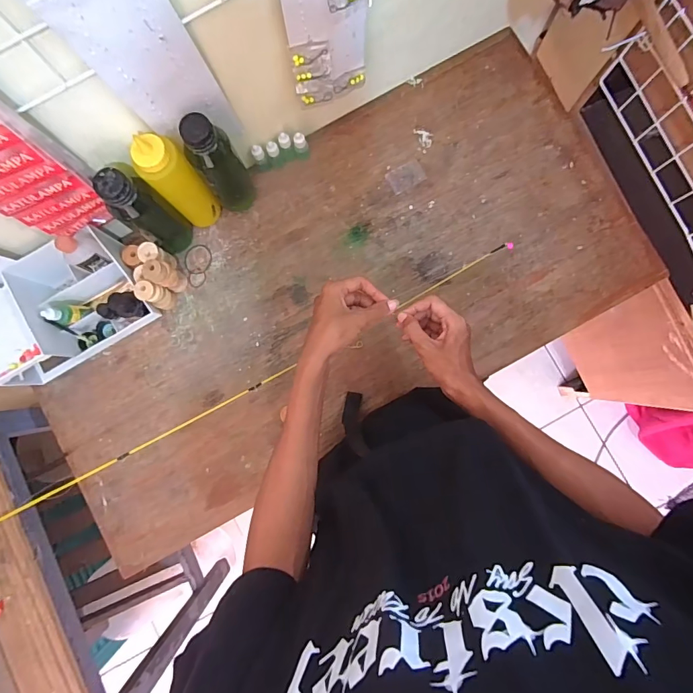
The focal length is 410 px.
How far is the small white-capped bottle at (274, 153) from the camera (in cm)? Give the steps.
Edges: (270, 140), (277, 167)
Physical span ≈ 4.5 cm
Apparent span = √((277 - 270)² + (167 - 140)²) = 28 px
Depth = focal length × physical span / apparent span = 410 × 4.5 / 28 = 65.9 cm
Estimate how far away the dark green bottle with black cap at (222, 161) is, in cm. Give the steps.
Edges: (186, 114), (246, 210)
Physical span ≈ 16.4 cm
Apparent span = √((246 - 186)² + (210 - 114)²) = 113 px
Depth = focal length × physical span / apparent span = 410 × 16.4 / 113 = 59.5 cm
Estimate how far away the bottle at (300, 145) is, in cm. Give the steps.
Edges: (298, 132), (303, 156)
Physical span ≈ 4.2 cm
Apparent span = √((303 - 298)² + (156 - 132)²) = 25 px
Depth = focal length × physical span / apparent span = 410 × 4.2 / 25 = 68.9 cm
